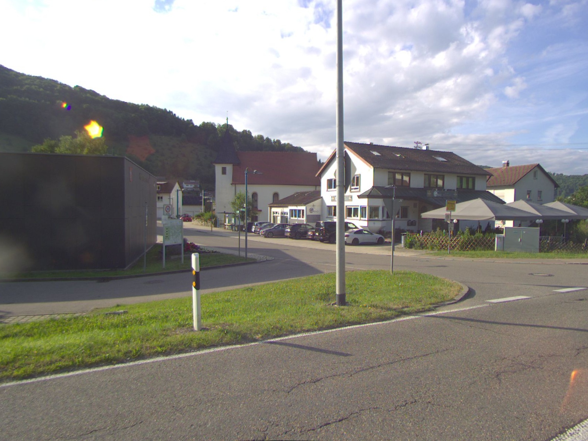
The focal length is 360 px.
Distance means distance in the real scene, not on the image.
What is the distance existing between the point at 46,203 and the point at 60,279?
516 centimetres

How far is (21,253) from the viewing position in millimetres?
17498

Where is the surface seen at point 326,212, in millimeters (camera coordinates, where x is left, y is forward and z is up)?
(-3894, 43575, 922)

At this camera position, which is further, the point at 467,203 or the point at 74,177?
the point at 467,203

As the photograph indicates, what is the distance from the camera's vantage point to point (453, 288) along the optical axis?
891 cm

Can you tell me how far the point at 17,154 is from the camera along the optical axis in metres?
17.3

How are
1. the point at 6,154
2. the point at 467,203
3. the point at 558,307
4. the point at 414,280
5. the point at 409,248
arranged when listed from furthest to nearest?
1. the point at 467,203
2. the point at 409,248
3. the point at 6,154
4. the point at 414,280
5. the point at 558,307

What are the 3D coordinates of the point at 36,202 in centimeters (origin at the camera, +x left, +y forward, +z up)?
(1280, 1759, 85)

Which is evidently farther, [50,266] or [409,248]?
[409,248]

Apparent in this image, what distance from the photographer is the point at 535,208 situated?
28967mm

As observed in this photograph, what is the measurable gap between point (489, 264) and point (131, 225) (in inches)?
742

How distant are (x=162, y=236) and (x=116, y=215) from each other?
2.91 m

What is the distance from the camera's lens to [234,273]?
15.2 metres

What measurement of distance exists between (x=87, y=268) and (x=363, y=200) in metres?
24.2

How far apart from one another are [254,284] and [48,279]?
379 inches

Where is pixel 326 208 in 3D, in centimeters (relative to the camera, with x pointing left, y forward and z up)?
(-384, 4356, 132)

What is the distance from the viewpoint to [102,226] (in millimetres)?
18417

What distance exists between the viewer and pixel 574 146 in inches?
1522

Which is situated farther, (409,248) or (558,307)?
(409,248)

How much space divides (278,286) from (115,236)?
11691 mm

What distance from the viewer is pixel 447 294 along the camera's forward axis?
8128 mm

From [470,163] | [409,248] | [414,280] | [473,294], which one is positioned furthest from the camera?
[470,163]

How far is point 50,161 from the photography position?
17605 mm
